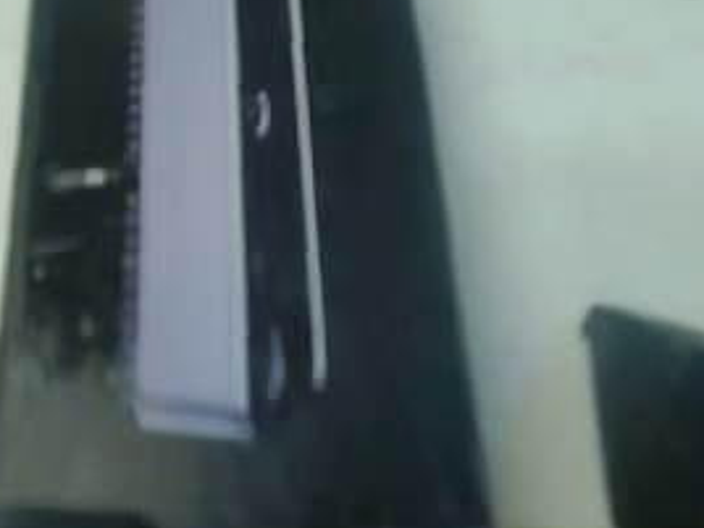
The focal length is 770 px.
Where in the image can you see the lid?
(237, 93)

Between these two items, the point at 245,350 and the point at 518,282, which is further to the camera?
the point at 518,282

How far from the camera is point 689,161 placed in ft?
0.460

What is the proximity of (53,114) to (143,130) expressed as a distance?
0.045ft

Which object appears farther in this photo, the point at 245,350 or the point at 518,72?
the point at 518,72

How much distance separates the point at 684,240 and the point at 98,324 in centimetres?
9.4

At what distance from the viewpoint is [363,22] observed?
121 mm

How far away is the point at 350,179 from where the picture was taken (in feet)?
0.348

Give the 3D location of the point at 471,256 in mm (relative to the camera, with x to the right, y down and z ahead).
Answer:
(19, -1, 129)

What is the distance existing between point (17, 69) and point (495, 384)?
104mm

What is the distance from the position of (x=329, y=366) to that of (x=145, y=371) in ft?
0.071

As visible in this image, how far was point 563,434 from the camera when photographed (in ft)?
0.376

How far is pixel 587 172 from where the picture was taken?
13.8 centimetres

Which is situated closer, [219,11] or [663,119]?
[219,11]

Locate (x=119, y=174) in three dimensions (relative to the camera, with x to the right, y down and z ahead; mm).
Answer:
(-31, -12, 103)

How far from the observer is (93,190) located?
10.1 cm

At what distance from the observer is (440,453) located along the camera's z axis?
86 mm

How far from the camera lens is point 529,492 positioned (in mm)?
110
